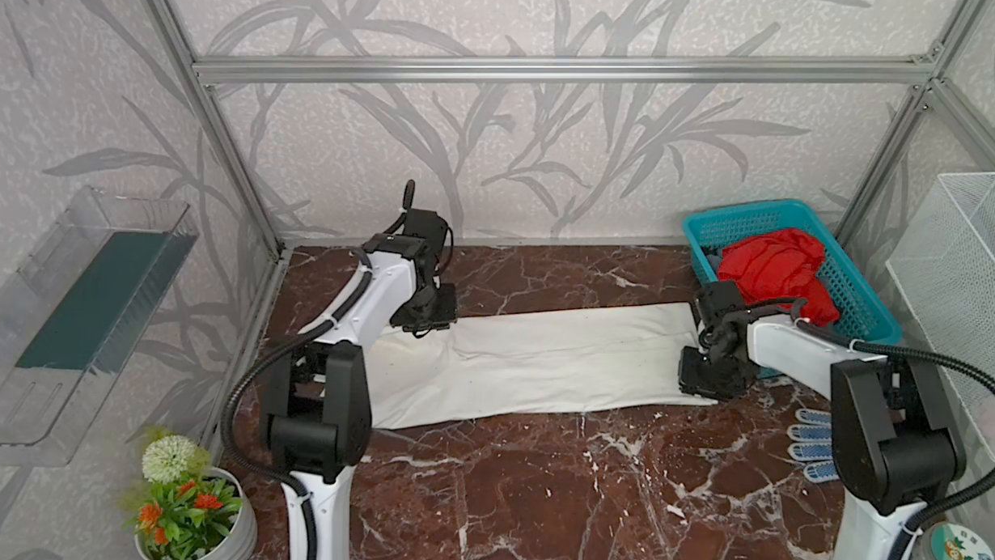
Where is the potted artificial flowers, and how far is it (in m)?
(188, 516), 0.715 m
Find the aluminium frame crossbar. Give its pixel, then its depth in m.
(208, 71), 0.958 m
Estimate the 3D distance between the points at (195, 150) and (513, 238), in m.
0.61
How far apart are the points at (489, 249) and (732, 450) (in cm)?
60.8
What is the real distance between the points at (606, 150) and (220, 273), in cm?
75.1
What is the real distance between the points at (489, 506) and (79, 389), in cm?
53.8
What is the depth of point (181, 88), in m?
0.97
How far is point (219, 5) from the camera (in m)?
0.91
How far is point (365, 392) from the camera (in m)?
0.60
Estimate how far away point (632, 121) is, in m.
1.08
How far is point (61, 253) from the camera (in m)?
0.72
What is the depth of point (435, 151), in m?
1.12
